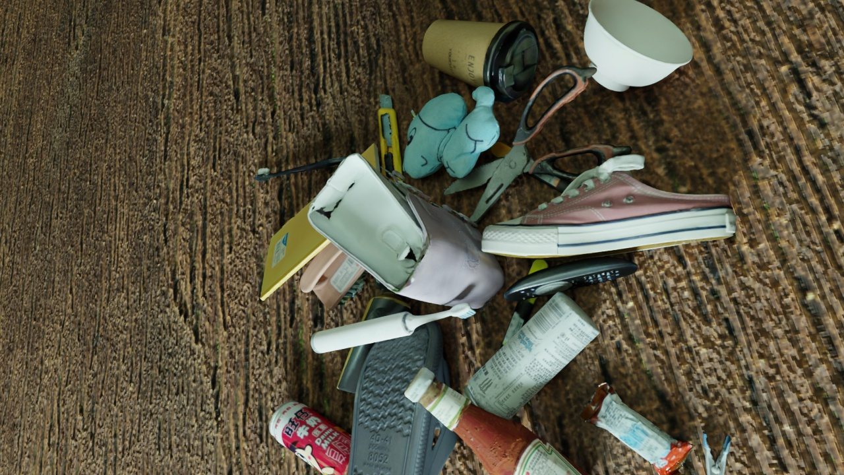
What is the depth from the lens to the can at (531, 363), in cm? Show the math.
Opposite edges: (482, 409), (582, 309)
True span parallel to the image plane ≈ 14.5 cm
Apparent span = sqrt((582 - 482)^2 + (409 - 309)^2) = 141 px
Focal length ≈ 610 px
Depth = focal length * true span / apparent span = 610 * 14.5 / 141 = 62.7 cm
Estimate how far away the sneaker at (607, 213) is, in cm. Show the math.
Opposite edges: (482, 232), (732, 206)
True span parallel to the image plane ≈ 25.0 cm
Apparent span = sqrt((732 - 482)^2 + (232 - 206)^2) = 251 px
Depth = focal length * true span / apparent span = 610 * 25.0 / 251 = 60.8 cm
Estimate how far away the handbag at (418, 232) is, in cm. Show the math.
Opposite edges: (326, 181), (489, 299)
True span parallel to the image plane ≈ 21.2 cm
Apparent span = sqrt((489 - 326)^2 + (299 - 181)^2) = 201 px
Depth = focal length * true span / apparent span = 610 * 21.2 / 201 = 64.3 cm
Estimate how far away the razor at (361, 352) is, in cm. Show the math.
Opposite edges: (397, 297), (337, 388)
True span parallel to the image plane ≈ 13.2 cm
Apparent span = sqrt((397 - 337)^2 + (388 - 297)^2) = 109 px
Depth = focal length * true span / apparent span = 610 * 13.2 / 109 = 73.9 cm
